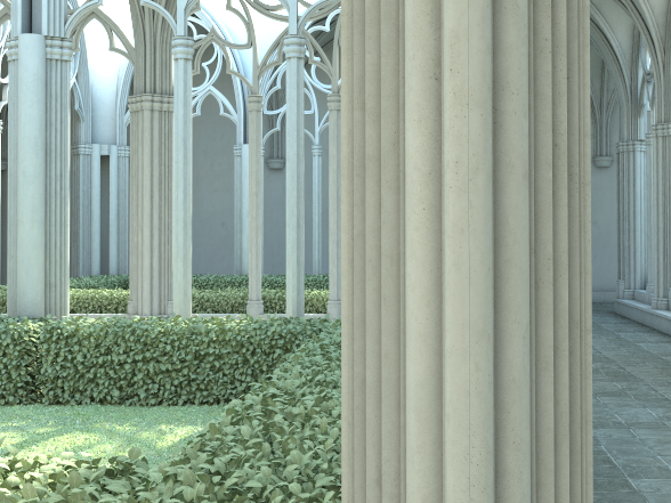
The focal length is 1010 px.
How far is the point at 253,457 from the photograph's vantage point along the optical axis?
4280mm

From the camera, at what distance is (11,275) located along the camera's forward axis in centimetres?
1167

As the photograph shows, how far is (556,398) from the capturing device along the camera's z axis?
2.74 meters

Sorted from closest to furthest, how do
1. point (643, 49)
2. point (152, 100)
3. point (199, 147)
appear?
point (152, 100), point (643, 49), point (199, 147)

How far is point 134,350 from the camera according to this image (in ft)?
34.8

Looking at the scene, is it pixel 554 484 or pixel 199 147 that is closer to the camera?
pixel 554 484

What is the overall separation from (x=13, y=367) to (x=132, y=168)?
6.21 m

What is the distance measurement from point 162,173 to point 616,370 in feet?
24.9

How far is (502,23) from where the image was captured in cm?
262

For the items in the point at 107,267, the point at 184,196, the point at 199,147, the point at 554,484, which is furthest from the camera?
the point at 199,147

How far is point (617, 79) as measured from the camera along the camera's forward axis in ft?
76.5

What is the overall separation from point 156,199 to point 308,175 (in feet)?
42.3

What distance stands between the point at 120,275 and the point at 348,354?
22282 mm

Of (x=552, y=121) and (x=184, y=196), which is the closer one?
(x=552, y=121)

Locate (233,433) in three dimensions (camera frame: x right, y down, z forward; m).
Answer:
(-0.46, 0.83, 4.67)

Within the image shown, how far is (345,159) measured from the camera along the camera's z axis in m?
2.87

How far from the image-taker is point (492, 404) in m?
2.58

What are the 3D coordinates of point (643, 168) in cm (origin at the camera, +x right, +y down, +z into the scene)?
(716, -194, 2320)

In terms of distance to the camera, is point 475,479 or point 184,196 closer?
point 475,479

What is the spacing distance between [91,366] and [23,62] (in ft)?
11.5

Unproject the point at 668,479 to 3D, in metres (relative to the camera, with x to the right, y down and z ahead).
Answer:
(2.44, 1.67, 7.37)

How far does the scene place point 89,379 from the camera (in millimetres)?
10579

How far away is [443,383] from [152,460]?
18.5 feet
